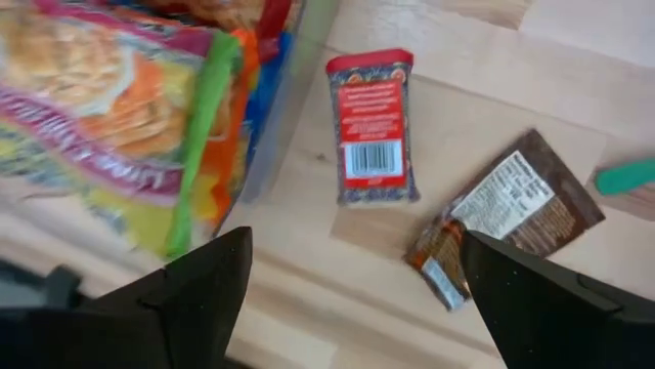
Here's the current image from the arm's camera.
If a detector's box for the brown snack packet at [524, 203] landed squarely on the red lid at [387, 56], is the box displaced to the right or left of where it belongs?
left

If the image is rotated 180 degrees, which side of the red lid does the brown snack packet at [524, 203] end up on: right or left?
left

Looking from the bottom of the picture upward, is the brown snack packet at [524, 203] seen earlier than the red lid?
yes

